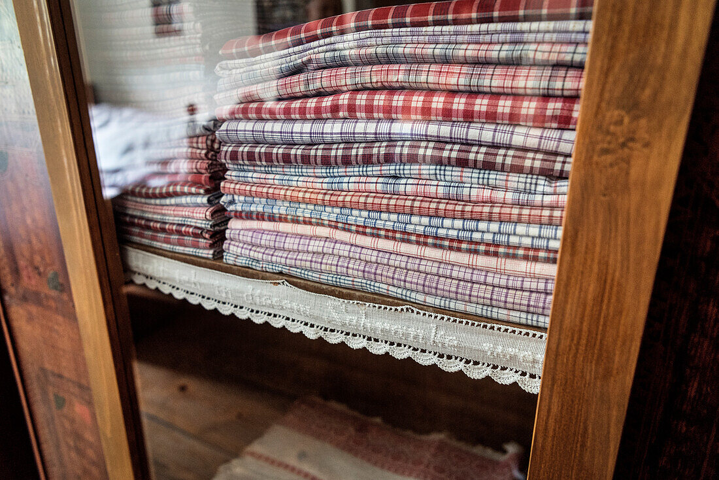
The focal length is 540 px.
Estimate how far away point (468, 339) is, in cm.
55.0
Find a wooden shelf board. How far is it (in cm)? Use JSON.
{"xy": [317, 286], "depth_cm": 64.1}
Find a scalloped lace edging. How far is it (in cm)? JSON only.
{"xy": [361, 341], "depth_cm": 61.3}
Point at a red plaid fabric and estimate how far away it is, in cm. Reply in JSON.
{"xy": [414, 80], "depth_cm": 54.0}
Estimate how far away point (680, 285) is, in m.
0.451
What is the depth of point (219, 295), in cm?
71.5
